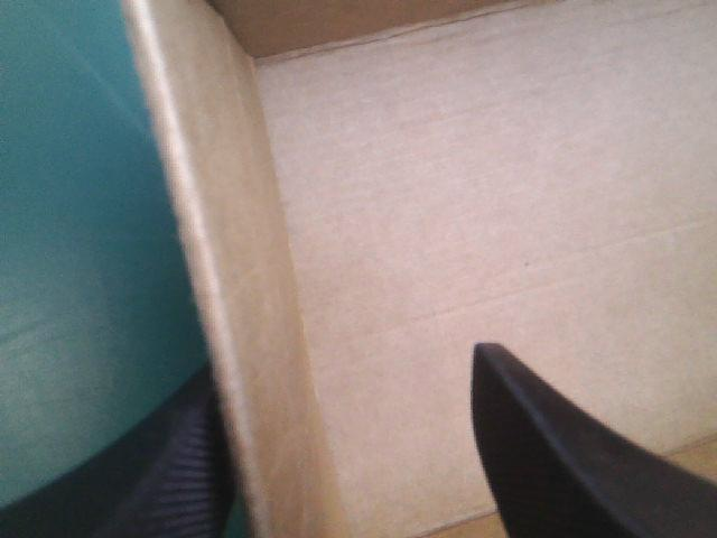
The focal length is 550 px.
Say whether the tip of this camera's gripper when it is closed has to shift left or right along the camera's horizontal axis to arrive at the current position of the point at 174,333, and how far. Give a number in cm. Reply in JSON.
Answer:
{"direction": "left", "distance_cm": 6.5}

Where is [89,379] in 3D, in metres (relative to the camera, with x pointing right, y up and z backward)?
(-0.092, -0.048, -0.193)

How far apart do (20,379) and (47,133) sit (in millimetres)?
83

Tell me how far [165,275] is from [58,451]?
0.071m

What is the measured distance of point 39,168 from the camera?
185mm

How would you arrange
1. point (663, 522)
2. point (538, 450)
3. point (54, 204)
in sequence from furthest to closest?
point (54, 204)
point (538, 450)
point (663, 522)

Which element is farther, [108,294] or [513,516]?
[108,294]

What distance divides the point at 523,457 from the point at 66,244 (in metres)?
0.162

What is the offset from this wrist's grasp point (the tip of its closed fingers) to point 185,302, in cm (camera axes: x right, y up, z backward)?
(-6.1, 1.0, -7.5)

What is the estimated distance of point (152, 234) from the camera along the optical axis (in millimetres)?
191

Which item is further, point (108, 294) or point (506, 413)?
point (108, 294)

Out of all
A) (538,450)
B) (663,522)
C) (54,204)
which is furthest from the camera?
(54,204)

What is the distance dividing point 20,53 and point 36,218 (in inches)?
2.10

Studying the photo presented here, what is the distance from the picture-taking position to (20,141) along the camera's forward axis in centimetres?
18.3

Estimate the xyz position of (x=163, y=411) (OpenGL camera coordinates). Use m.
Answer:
(-0.031, -0.028, -0.091)

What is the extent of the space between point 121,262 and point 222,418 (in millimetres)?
112

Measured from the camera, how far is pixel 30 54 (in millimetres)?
181

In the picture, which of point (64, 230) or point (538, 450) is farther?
point (64, 230)

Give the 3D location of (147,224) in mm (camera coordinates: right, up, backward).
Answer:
(-71, 6, -191)

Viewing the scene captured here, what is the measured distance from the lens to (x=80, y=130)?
0.185m

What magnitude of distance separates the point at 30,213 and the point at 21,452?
0.271 ft

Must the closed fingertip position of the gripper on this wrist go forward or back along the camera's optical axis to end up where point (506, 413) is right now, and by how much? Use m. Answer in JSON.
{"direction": "back", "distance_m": 0.025}

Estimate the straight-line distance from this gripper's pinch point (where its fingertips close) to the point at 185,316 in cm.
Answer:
9.7

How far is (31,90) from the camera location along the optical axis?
0.182 metres

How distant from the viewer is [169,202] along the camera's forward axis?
0.625 feet

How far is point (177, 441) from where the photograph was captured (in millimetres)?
82

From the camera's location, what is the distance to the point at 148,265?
0.630 ft
